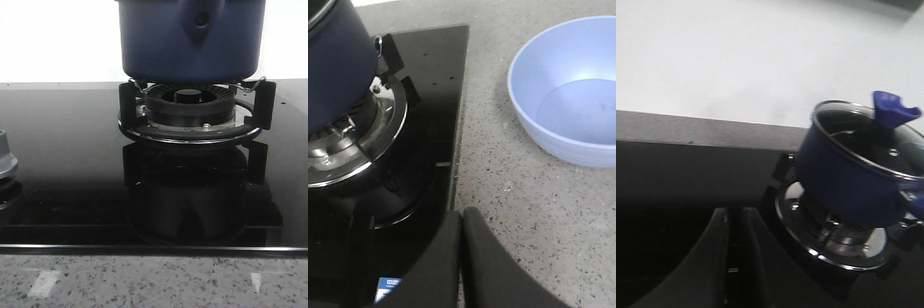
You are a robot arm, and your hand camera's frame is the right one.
Robot, is the blue knob at <892, 109> under 30 in from your finger tips?
Answer: yes
Lateral shift needed to align the end effector with the pot at <855, 176> (inches)?
Answer: The side-to-side move that centers the gripper on the pot at <855, 176> is 5.2 in to the right.
How far does the hand need to go straight ahead to be even with the pot at <855, 176> (inches)?
Answer: The axial distance from the jaws to the pot at <855, 176> is 8.3 in.
